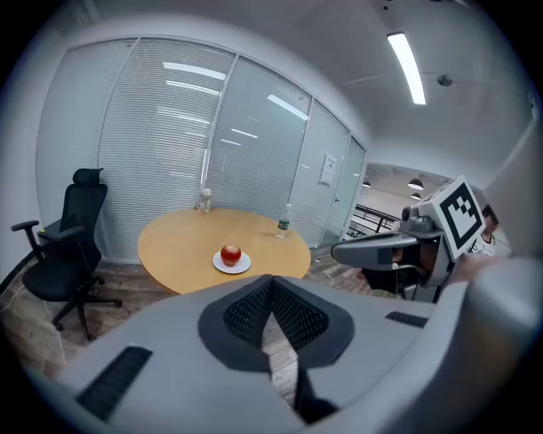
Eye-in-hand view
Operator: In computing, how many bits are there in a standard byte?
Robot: Eight
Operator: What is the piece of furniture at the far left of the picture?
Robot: A black office chair
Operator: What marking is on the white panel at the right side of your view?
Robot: It has a black square with a blocky white pattern inside, like a fiducial marker.
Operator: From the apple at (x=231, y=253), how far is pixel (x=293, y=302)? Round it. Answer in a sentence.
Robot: The apple at (x=231, y=253) and pixel (x=293, y=302) are 41 cm apart.
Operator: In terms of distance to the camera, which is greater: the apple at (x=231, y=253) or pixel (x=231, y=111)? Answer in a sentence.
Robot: For the apple at (x=231, y=253) versus pixel (x=231, y=111), the deeper object is pixel (x=231, y=111).
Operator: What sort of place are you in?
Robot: I'm in an indoor office or meeting room with glass partitions and blinds.
